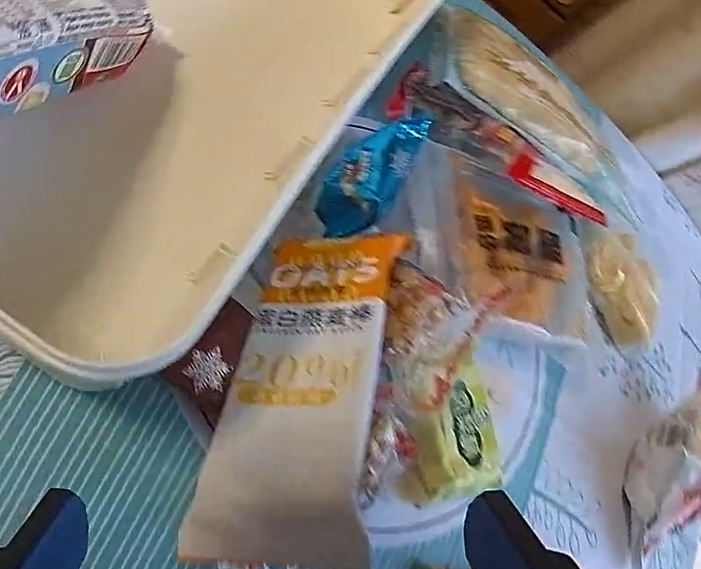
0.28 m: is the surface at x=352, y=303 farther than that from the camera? No
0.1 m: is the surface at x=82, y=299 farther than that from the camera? Yes
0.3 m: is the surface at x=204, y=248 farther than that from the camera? No
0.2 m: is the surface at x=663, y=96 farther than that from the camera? Yes
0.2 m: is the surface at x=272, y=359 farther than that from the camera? No
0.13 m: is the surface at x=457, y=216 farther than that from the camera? Yes
